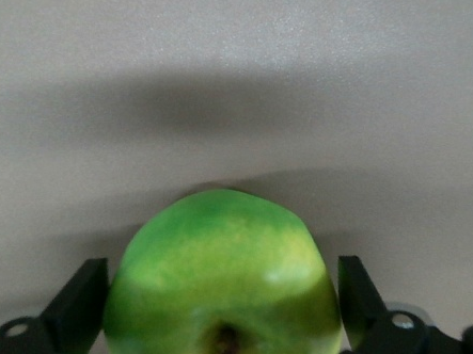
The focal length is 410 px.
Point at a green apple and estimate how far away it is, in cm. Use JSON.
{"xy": [221, 286], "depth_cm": 12.4}
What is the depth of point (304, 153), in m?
0.185
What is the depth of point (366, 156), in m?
0.186
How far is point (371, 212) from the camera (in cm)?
18.9
